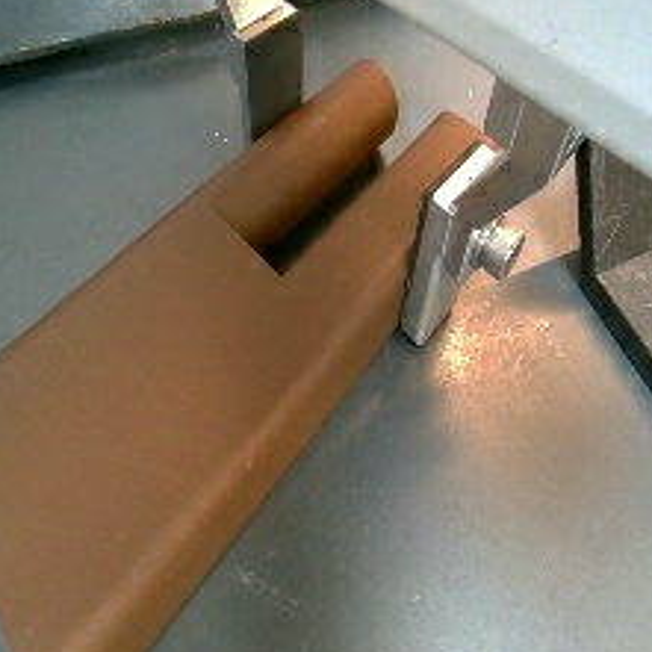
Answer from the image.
The straight-line distance between the surface at (402, 48) and the surface at (393, 485) is 15.5 centimetres.
The distance between the lens and the surface at (95, 441) is 10.2 centimetres.
The surface at (402, 48) sits 20.7 centimetres from the camera.
Relative to the camera, the surface at (98, 367) sits at a depth of 11.0 centimetres.
In the real scene, the surface at (202, 116) and the surface at (172, 615) are separated by 13.8 centimetres, point to point.
Out of the surface at (323, 470) and the surface at (202, 116), the one further from the camera is the surface at (202, 116).
A straight line from the surface at (323, 470) to the surface at (95, 441) would be 5.4 centimetres long.
